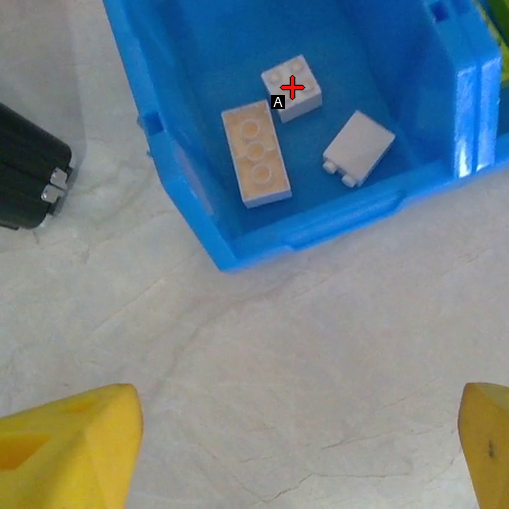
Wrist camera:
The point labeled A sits 10 inches from the gripper's fingertips.
